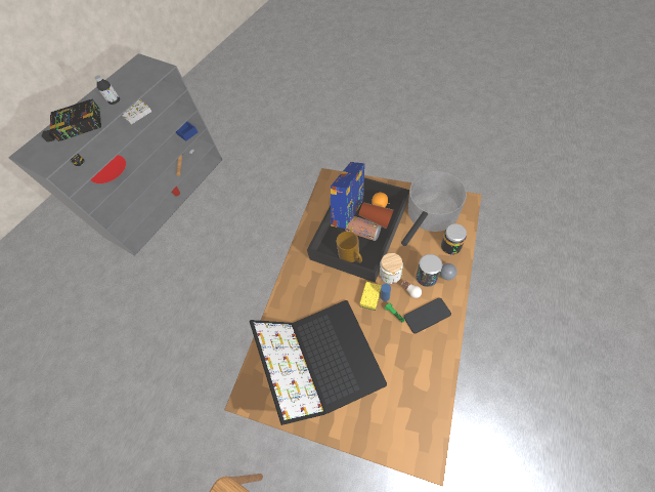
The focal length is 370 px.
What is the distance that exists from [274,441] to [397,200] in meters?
1.23

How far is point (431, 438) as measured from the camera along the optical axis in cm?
105.1

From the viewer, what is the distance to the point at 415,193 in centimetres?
145.3

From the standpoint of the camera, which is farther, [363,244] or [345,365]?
[363,244]

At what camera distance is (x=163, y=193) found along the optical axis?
2348 mm

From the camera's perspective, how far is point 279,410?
975 millimetres

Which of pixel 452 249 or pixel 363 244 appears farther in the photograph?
pixel 363 244

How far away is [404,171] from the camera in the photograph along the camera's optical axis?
2.43m

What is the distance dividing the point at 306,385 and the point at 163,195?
5.710 feet

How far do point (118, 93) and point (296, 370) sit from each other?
176.9 centimetres

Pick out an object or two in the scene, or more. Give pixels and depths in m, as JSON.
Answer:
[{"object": "jar", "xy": [391, 268], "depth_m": 1.221}, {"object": "can", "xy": [363, 228], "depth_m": 1.354}, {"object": "box", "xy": [347, 195], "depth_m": 1.251}]

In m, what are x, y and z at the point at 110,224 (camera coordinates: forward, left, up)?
(2.072, 1.226, 0.118)

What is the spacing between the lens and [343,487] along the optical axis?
1586 millimetres

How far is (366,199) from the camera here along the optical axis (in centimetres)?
149.5

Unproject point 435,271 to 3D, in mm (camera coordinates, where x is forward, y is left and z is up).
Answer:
(1190, -350, -81)

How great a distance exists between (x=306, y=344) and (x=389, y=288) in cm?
33.0

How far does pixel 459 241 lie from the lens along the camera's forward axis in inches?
49.35
